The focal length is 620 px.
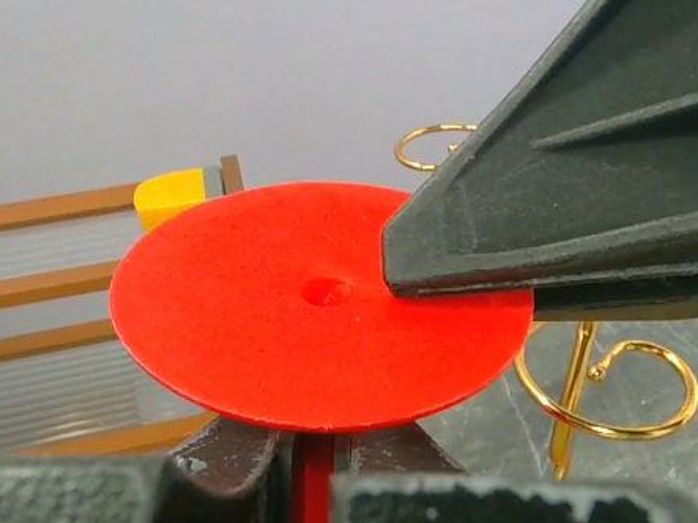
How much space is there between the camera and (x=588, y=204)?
0.348 feet

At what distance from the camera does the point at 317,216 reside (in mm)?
133

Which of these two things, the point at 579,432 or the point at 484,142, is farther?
the point at 579,432

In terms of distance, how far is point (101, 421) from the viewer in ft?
1.467

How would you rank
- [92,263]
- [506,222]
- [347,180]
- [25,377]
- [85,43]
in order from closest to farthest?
1. [506,222]
2. [92,263]
3. [25,377]
4. [85,43]
5. [347,180]

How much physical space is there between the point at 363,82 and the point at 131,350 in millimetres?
598

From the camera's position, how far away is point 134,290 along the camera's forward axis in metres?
0.107

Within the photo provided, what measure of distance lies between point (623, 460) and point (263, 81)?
19.58 inches

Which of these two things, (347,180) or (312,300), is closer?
(312,300)

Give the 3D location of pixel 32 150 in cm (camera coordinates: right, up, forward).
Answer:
(-29.5, 10.3, 58.0)

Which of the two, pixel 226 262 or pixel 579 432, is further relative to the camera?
pixel 579 432

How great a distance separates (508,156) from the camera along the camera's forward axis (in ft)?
0.369

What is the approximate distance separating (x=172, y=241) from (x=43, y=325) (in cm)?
55.6

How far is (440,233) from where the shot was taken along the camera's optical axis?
110 millimetres

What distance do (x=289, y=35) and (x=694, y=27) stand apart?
1.762 ft

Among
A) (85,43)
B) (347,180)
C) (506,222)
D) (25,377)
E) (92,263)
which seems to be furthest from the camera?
(347,180)

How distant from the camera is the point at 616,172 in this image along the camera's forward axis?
10.7 centimetres

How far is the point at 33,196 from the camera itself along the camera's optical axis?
0.603m

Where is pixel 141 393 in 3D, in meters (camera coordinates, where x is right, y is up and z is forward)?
(-0.158, -0.100, 0.467)

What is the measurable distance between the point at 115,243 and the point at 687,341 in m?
0.610

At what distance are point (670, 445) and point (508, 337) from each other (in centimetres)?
55.8

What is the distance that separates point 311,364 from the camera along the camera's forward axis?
0.093 metres

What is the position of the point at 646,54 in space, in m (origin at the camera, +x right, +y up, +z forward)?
(0.054, 0.038, 0.112)
